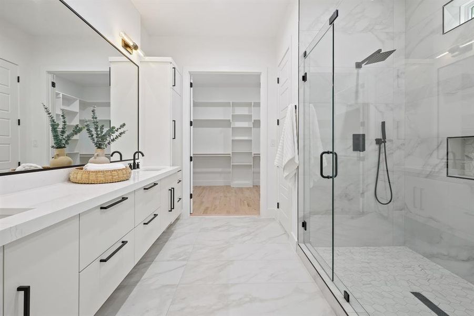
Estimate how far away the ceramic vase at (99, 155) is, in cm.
199.5
